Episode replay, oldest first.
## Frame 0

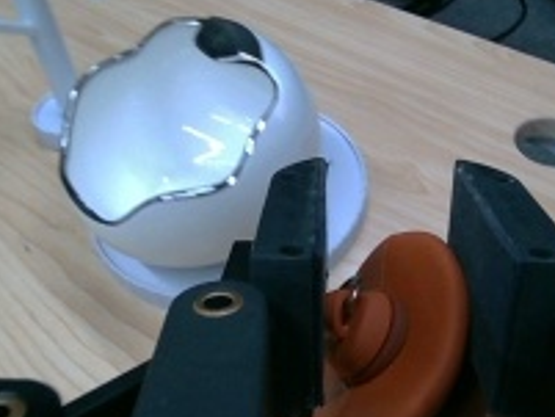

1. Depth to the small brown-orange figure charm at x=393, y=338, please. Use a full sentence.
From the look of it, the small brown-orange figure charm at x=393, y=338 is 9.5 cm from the camera.
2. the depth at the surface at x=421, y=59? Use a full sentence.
The surface at x=421, y=59 sits 46.4 cm from the camera.
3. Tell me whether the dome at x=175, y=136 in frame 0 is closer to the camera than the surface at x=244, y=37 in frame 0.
No.
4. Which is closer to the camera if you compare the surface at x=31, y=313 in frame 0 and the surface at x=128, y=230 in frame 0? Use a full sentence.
Depth-wise, of the surface at x=31, y=313 in frame 0 and the surface at x=128, y=230 in frame 0, the nearer is the surface at x=128, y=230 in frame 0.
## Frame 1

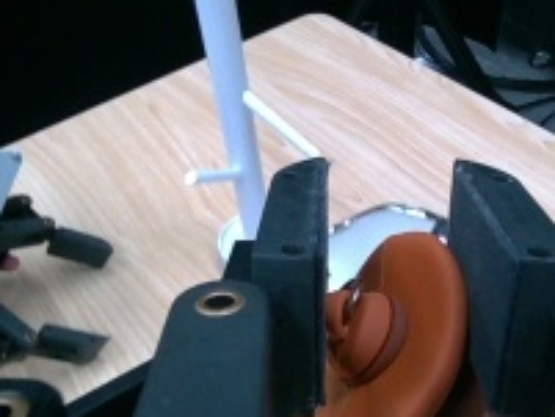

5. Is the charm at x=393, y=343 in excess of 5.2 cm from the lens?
Yes.
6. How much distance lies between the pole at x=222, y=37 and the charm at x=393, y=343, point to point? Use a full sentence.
The distance separating the pole at x=222, y=37 and the charm at x=393, y=343 is roughly 24.4 cm.
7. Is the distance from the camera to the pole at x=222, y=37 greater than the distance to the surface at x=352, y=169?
No.
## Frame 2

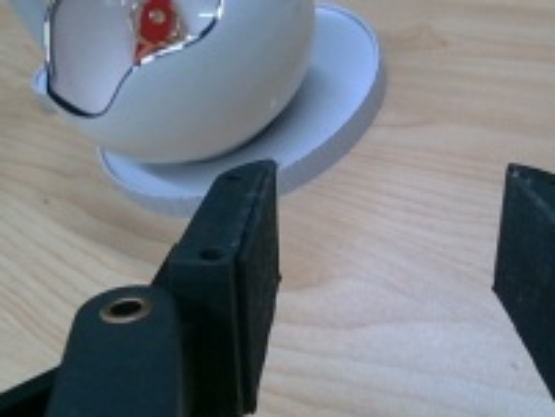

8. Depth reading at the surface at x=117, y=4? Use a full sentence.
The range from the camera to the surface at x=117, y=4 is 33.7 cm.
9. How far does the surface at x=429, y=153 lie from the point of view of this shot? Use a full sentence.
The surface at x=429, y=153 lies at roughly 27.7 cm from the camera.
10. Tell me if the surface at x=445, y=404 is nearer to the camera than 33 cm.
Yes.
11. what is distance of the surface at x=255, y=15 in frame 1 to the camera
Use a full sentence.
Seen from the camera, the surface at x=255, y=15 in frame 1 lies at a depth of 127.1 cm.
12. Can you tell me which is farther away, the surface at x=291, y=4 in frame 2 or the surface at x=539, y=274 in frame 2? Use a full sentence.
Of the surface at x=291, y=4 in frame 2 and the surface at x=539, y=274 in frame 2, the camera is farther from the surface at x=291, y=4 in frame 2.
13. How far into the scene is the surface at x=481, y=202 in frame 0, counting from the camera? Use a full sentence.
The depth of the surface at x=481, y=202 in frame 0 is 9.0 cm.
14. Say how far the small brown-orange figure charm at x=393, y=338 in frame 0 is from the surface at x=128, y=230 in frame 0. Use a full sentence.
The surface at x=128, y=230 in frame 0 lies at a distance from the small brown-orange figure charm at x=393, y=338 in frame 0 of about 20.4 cm.
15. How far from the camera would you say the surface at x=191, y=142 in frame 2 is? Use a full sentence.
The picture puts the surface at x=191, y=142 in frame 2 at a depth of 26.7 cm.
